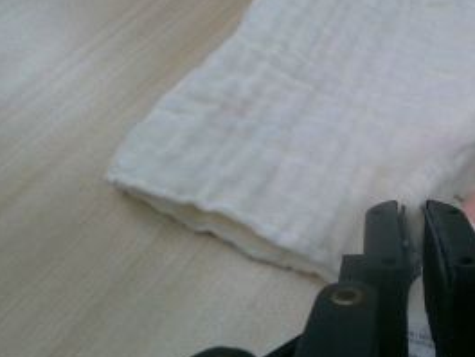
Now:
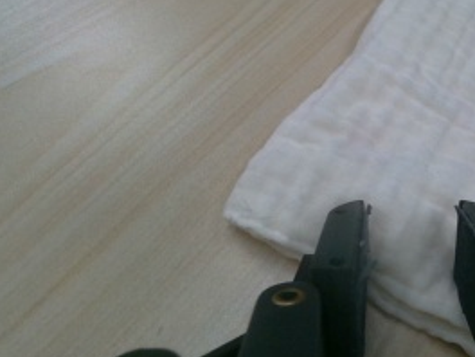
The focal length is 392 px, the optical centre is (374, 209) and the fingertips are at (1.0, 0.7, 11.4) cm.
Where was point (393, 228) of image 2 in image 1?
[254, 180]
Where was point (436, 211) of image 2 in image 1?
[296, 164]
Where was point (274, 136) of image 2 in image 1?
[154, 109]
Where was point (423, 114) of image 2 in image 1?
[290, 84]
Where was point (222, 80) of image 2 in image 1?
[115, 63]
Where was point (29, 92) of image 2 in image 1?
out of view
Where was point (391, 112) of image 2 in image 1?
[260, 84]
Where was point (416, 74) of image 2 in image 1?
[285, 50]
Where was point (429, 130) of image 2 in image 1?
[294, 98]
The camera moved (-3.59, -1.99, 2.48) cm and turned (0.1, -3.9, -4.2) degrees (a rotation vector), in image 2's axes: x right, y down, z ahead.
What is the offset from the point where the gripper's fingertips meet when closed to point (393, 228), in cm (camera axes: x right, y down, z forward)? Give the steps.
In image 1: (254, 180)
Lens distortion: small
Without the rotation = (254, 180) rotated by (-0.1, 3.9, 4.2) degrees = (285, 174)
Disparity in x = 285 - 393 = -108 px
Pixels from centre = 285 - 374 = -89 px
Depth = (focal length * move right - pixels from centre * move ahead) / disparity = (392 * (-3.59) - (-89) * 2.48) / (-108) = (-1407.28 - (-220.72)) / (-108) = -1186.56 / (-108) = 11.0 cm
Right of the camera = (x - centre x) * depth / focal length = (393 - 374) * 11.0 / 392 = 0.5 cm
Down from the camera = (y - centre y) * depth / focal length = (228 - 209) * 11.0 / 392 = 0.5 cm
From the fingertips = (right, down, depth) - fingertips = (0.5, 0.5, 11.0) - (1.0, 0.7, 11.4) = (-0.5, -0.2, -0.4) cm
Between the fingers? yes
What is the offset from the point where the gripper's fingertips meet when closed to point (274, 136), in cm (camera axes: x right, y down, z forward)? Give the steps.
In image 1: (154, 109)
Lens distortion: small
Without the rotation = (154, 109) rotated by (-0.1, 3.9, 4.2) degrees = (195, 99)
Disparity in x = 195 - 274 = -79 px
Pixels from centre = 195 - 374 = -179 px
Depth = (focal length * move right - pixels from centre * move ahead) / disparity = (392 * (-3.59) - (-179) * 2.48) / (-79) = (-1407.28 - (-443.92)) / (-79) = -963.36 / (-79) = 12.2 cm
Right of the camera = (x - centre x) * depth / focal length = (274 - 374) * 12.2 / 392 = -3.1 cm
Down from the camera = (y - centre y) * depth / focal length = (136 - 209) * 12.2 / 392 = -2.3 cm
From the fingertips = (right, down, depth) - fingertips = (-3.1, -2.3, 12.2) - (1.0, 0.7, 11.4) = (-4.1, -3.0, 0.8) cm
Between the fingers? no
